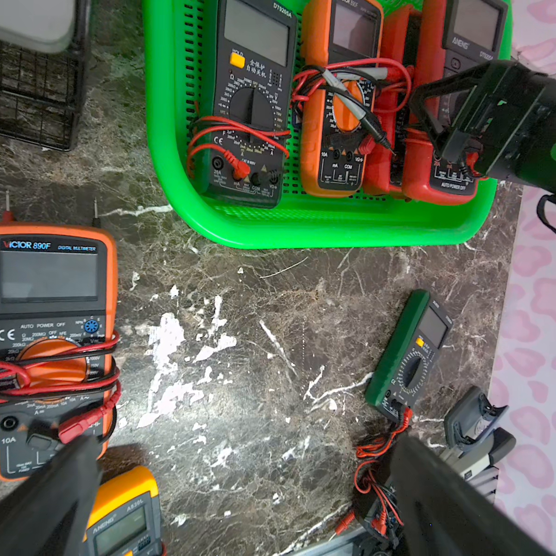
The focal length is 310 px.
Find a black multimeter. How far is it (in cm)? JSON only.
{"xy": [408, 360], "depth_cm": 42.4}
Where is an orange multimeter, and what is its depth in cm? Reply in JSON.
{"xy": [340, 24], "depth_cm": 27.6}
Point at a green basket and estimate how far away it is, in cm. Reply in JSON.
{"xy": [281, 226], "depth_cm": 22.4}
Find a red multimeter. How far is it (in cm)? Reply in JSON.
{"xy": [461, 28], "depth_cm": 27.6}
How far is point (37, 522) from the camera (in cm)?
6.6
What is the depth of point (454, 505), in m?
0.071
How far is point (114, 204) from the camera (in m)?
0.258
